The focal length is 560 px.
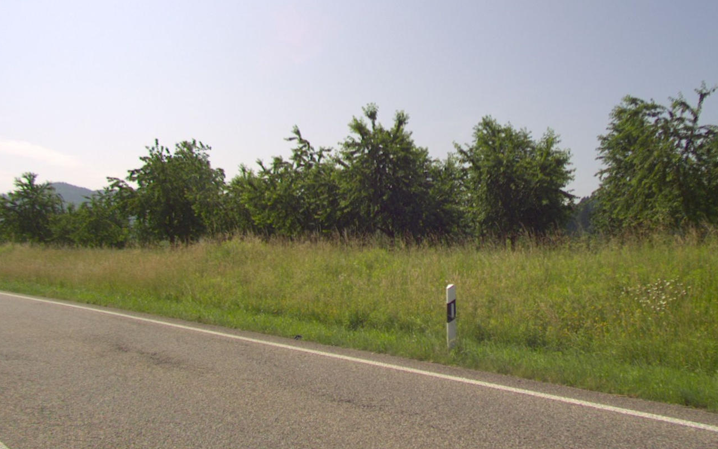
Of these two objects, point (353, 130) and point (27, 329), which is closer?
point (27, 329)

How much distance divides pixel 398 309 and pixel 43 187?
5659cm

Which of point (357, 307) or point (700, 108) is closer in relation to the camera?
point (357, 307)

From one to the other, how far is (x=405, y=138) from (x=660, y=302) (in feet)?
58.7

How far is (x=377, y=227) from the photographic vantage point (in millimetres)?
26855

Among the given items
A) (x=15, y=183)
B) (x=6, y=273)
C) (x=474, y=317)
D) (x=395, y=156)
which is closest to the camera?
(x=474, y=317)

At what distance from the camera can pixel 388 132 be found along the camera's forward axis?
26.4 metres

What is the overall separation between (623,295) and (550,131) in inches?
555

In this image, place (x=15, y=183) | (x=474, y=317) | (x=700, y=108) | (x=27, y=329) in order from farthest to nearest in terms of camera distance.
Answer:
1. (x=15, y=183)
2. (x=700, y=108)
3. (x=27, y=329)
4. (x=474, y=317)

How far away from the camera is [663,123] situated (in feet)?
64.6

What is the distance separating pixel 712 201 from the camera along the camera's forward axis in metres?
18.8

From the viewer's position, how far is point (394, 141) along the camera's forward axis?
26.1m

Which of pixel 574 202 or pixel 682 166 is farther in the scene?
pixel 574 202

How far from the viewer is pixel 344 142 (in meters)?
25.7

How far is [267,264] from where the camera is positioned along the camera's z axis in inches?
655

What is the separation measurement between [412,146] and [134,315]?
16024 millimetres

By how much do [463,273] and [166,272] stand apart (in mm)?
10970

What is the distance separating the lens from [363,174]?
82.3ft

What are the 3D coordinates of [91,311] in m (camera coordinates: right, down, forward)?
(-6.04, 1.93, 13.20)

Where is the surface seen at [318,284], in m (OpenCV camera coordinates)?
(-0.97, 1.44, 13.79)

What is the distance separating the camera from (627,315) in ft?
26.1

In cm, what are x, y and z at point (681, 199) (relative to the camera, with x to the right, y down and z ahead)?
(1257, -95, 2075)

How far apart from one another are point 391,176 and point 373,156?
1421mm
